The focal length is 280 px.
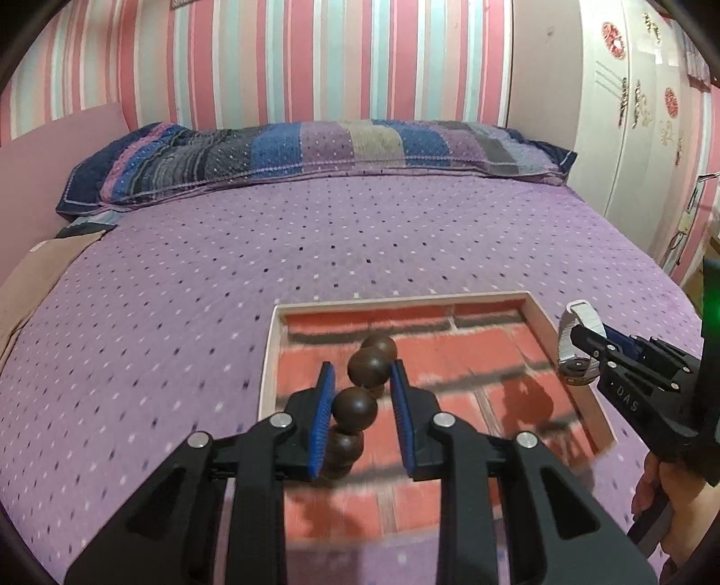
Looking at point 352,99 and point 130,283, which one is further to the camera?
point 352,99

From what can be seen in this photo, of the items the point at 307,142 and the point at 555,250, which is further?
the point at 307,142

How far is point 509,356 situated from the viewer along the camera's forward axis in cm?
29.2

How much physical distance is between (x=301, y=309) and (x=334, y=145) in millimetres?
677

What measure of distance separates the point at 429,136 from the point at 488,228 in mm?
504

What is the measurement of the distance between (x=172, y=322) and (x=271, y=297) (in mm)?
154

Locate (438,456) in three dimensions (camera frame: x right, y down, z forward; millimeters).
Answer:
(21, 43, 64)

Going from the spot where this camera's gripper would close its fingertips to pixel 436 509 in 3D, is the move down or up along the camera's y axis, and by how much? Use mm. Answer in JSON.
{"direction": "down", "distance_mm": 139}

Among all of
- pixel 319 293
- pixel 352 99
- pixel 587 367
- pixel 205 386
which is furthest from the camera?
pixel 352 99

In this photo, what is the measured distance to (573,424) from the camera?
0.21m

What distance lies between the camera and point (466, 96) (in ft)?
3.85

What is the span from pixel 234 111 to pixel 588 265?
1.61 m

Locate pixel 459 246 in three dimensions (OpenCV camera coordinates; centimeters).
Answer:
(17.9, -8.8, 47.5)

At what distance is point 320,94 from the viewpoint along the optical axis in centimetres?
113.3

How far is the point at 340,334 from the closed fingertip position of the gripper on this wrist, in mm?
186

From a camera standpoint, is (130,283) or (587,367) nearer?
(587,367)

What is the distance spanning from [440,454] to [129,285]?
22.05 inches

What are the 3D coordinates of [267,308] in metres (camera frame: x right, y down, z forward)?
(-0.121, 0.017, 0.349)

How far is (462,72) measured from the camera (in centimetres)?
108.1

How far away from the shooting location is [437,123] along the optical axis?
3.388ft

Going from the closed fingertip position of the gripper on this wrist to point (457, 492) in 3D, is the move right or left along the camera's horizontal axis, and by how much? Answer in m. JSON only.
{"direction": "right", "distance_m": 0.021}

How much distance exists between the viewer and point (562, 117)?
32.29 inches

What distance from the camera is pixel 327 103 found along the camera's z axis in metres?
1.17

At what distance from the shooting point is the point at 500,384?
263 mm

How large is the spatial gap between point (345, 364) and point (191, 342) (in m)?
0.20

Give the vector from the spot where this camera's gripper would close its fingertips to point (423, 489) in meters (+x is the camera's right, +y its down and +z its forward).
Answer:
(0.052, 0.126, 0.054)

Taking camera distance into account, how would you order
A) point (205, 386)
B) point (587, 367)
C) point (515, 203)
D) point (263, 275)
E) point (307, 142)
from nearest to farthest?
1. point (587, 367)
2. point (205, 386)
3. point (263, 275)
4. point (515, 203)
5. point (307, 142)
